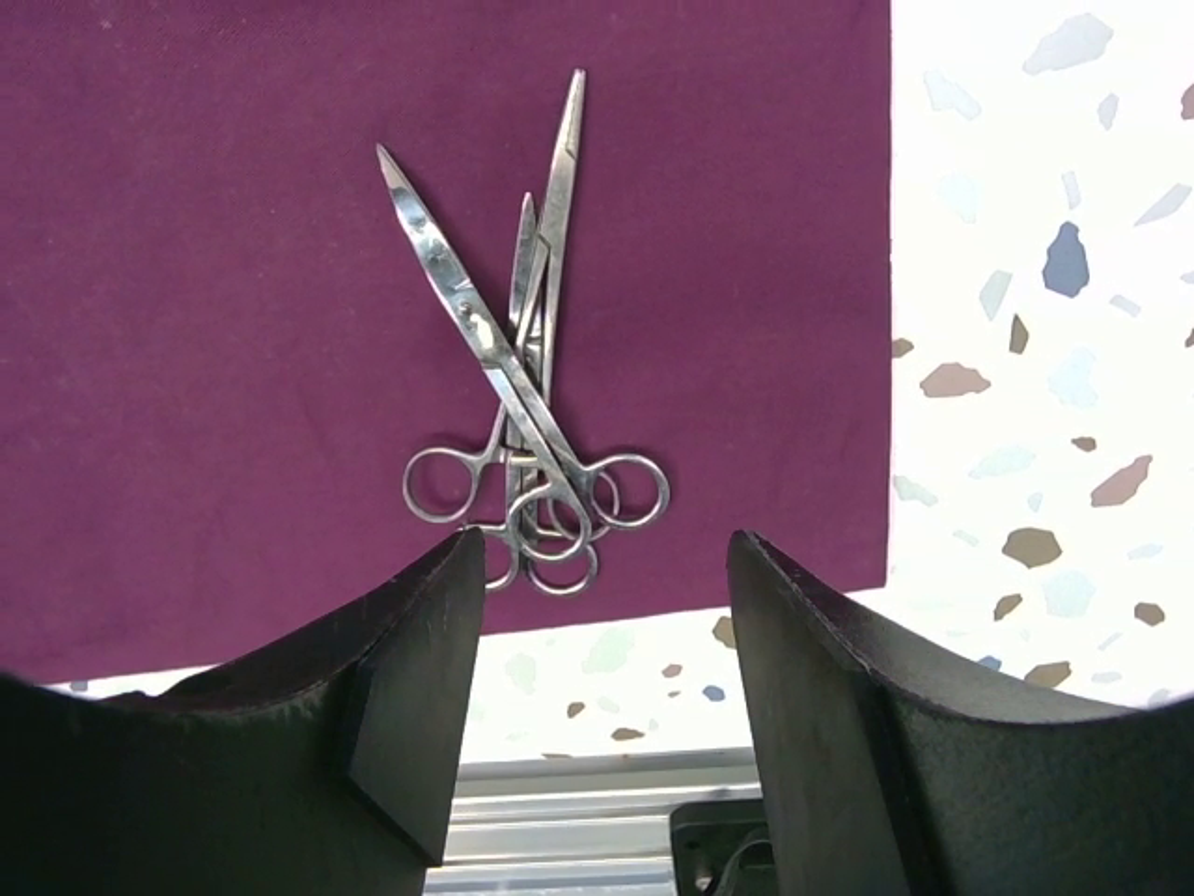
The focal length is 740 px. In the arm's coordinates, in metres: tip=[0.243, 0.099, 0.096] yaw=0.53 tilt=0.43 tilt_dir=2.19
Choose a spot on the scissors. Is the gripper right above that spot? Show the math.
Scissors: at (545, 456)
Spot straight below the gripper: (619, 395)
Gap right in the image ≈ -0.022 m
Gap up in the image ≈ -0.018 m
Image right, in the arm's axes = (cos(yaw), sin(yaw)) = (cos(0.53), sin(0.53)) = (0.863, 0.506)
Image up, in the arm's axes = (-sin(yaw), cos(yaw)) = (-0.506, 0.863)
Move = gap right × image right + gap up × image up = -0.022 × (0.863, 0.506) + (-0.018) × (-0.506, 0.863) = (-0.010, -0.027) m
Target = tip + move = (0.243, 0.099) + (-0.010, -0.027) = (0.233, 0.072) m
Distance to move = √((-0.010)² + (-0.027)²) = 0.029 m
Lined up (within 0.02 m)? 0.029 ≥ 0.02, so no
